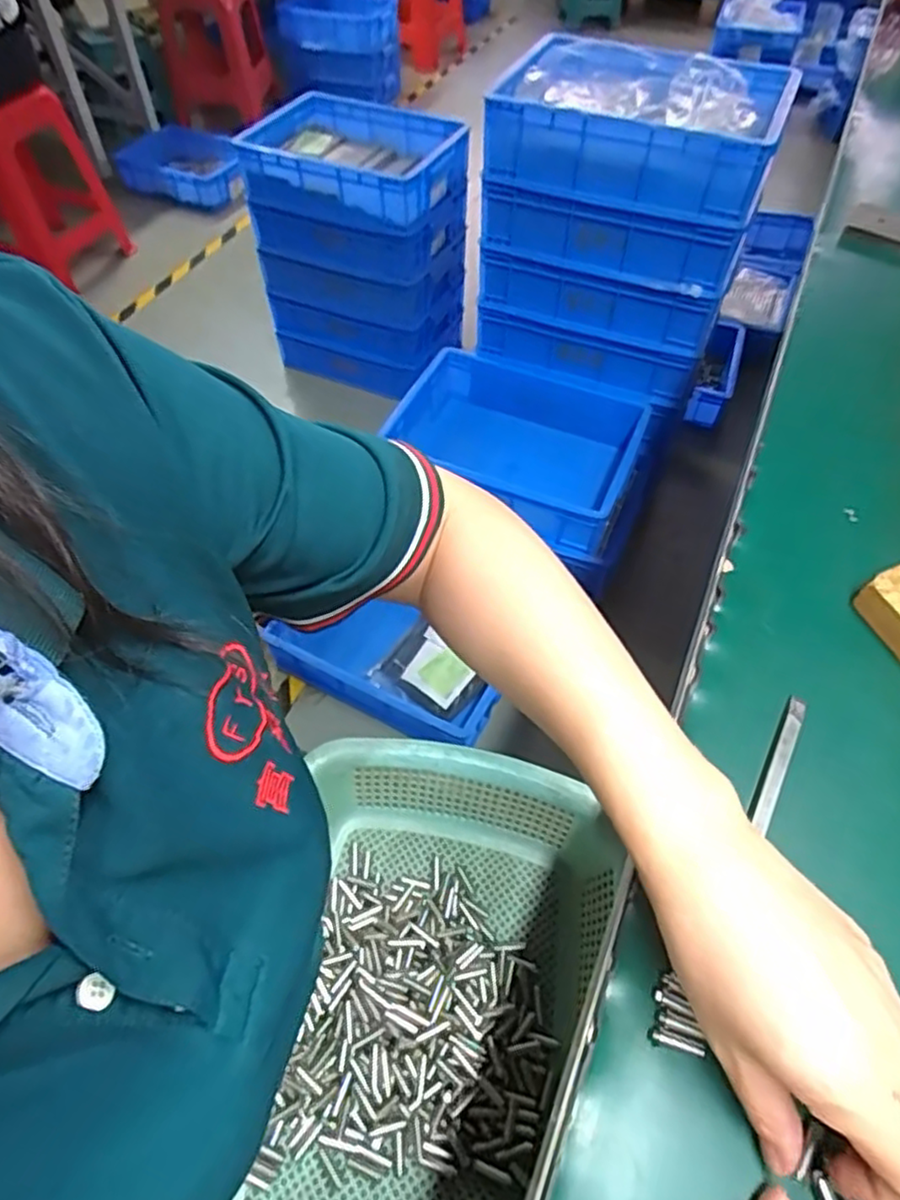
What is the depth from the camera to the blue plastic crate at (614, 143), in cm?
102.1
